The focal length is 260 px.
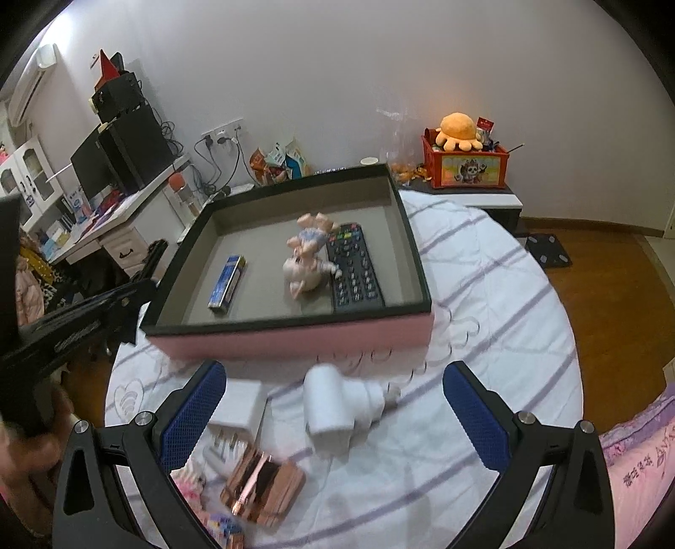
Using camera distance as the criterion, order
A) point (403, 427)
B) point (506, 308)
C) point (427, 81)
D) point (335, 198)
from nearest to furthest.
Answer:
point (403, 427), point (506, 308), point (335, 198), point (427, 81)

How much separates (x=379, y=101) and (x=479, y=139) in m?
0.433

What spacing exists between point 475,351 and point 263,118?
3.936 feet

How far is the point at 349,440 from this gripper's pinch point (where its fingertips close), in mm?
80

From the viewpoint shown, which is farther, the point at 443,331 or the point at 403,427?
the point at 443,331

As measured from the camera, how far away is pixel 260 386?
0.670 ft

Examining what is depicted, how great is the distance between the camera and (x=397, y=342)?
0.671 ft

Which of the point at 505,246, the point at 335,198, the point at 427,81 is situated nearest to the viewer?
the point at 505,246

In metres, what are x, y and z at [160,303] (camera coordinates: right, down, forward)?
(-0.199, 0.016, 0.255)

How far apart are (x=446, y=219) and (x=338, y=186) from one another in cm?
15.4

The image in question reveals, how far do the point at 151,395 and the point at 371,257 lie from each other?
0.984ft

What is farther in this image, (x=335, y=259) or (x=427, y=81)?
(x=427, y=81)

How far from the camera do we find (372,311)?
7.01 inches

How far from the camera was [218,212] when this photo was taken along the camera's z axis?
375 millimetres

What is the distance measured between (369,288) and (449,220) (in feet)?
0.519

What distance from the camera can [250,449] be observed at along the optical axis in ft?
0.490

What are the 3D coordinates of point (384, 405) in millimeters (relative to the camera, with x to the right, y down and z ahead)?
(40, 89, 183)

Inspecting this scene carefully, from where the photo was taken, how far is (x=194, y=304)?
0.302 metres

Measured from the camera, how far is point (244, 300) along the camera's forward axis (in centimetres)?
28.7

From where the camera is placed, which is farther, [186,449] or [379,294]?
[379,294]

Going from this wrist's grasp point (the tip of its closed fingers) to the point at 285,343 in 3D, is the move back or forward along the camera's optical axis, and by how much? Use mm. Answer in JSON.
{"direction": "forward", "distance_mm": 81}

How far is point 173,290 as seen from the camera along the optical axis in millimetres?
279

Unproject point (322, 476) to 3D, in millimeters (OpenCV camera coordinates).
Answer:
(-7, 137, 156)

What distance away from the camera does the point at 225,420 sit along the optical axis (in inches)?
6.54

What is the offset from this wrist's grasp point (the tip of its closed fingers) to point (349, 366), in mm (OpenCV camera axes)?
(14, 28, 84)

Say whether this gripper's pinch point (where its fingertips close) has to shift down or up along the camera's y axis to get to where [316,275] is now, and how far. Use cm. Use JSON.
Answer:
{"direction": "up", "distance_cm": 5.0}

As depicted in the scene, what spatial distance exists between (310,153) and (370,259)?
1016mm
